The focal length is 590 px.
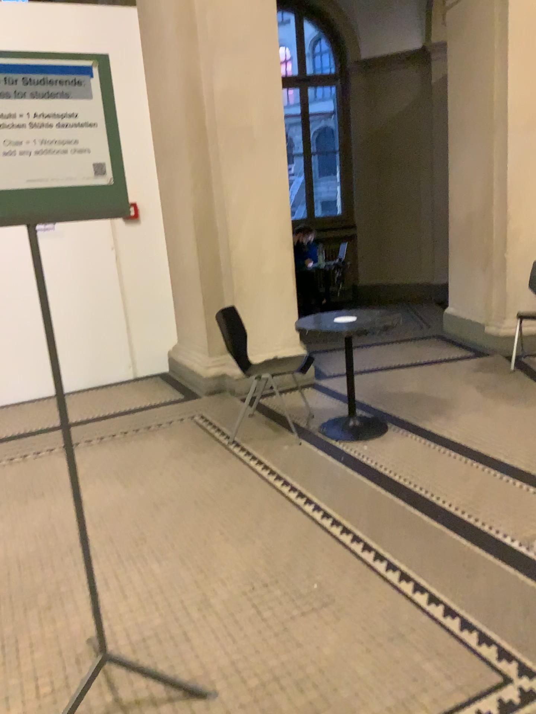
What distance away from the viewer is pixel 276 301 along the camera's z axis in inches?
187

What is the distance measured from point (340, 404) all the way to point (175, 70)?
8.75ft

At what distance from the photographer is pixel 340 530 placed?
259cm

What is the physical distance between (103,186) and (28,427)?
10.9ft

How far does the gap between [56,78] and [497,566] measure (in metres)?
2.19

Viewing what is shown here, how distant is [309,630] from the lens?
1.99 metres

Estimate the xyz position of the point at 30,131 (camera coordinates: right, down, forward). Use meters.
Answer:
(-0.58, -0.53, 1.45)

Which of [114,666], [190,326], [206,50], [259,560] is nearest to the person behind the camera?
[114,666]

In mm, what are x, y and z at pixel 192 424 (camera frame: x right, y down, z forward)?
(-505, 510, 4043)

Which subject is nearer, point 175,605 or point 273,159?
point 175,605

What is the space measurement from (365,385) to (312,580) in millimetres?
2420

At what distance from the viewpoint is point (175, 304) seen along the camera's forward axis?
4.97m

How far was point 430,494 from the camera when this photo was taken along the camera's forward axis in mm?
2830

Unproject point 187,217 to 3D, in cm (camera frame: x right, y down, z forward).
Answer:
(-62, -102, 461)

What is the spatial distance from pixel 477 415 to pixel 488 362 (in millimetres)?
1180

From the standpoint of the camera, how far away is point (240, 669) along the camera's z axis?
1.85 meters

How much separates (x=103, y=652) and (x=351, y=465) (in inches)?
65.5

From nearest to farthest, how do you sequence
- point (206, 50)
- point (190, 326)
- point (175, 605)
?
point (175, 605) < point (206, 50) < point (190, 326)

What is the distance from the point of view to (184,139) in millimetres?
4426

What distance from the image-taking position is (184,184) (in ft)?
14.9

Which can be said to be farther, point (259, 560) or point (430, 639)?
point (259, 560)

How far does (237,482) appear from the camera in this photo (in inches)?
123

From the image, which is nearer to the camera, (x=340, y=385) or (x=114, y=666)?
(x=114, y=666)
